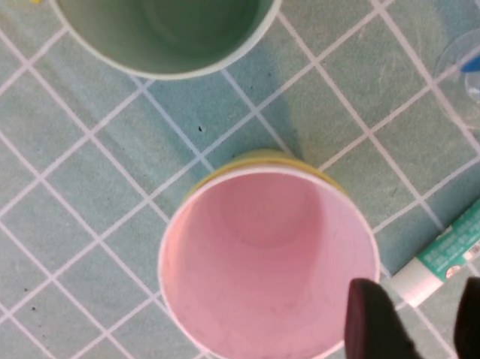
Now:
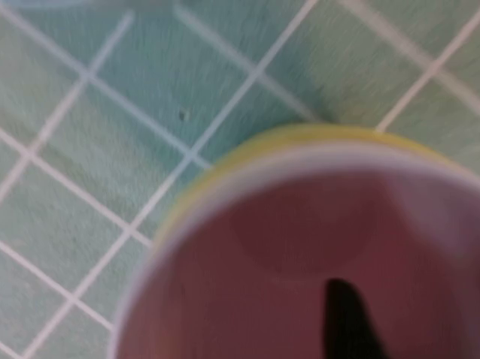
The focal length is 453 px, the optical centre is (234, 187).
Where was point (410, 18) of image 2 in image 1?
[360, 97]
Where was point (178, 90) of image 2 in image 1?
[201, 112]
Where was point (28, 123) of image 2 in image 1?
[94, 114]
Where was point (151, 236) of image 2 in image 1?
[161, 206]
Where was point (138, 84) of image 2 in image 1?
[175, 103]
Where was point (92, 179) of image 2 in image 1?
[130, 160]
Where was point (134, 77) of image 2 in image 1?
[173, 98]
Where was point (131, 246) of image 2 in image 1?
[146, 211]
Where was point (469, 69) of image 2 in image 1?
[391, 137]
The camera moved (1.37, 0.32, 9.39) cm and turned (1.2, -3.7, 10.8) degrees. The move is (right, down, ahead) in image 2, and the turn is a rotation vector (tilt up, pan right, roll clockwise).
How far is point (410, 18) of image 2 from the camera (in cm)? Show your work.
Same point in image 1: (360, 97)
Lens distortion: small
Without the rotation = (360, 97) rotated by (-1.2, 3.7, -10.8) degrees = (373, 80)
Shift in y = 80 − 18 = 62 px
Pixels from centre = 80 − 187 = -107 px
Depth = (focal length × move down − pixels from centre × move ahead) / shift = (453 × 0.32 − (-107) × 9.39) / 62 = (144.96 − (-1004.73)) / 62 = 1149.69 / 62 = 18.5 cm
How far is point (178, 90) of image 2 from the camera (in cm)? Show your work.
Same point in image 1: (201, 112)
Lens distortion: small
Without the rotation = (201, 112) rotated by (-1.2, 3.7, -10.8) degrees = (218, 127)
Shift in x = 218 − 178 = 40 px
Pixels from centre = 218 − 234 = -16 px
Depth = (focal length × move right − pixels from centre × move ahead) / shift = (453 × 1.37 − (-16) × 9.39) / 40 = (620.61 − (-150.24)) / 40 = 770.85 / 40 = 19.3 cm
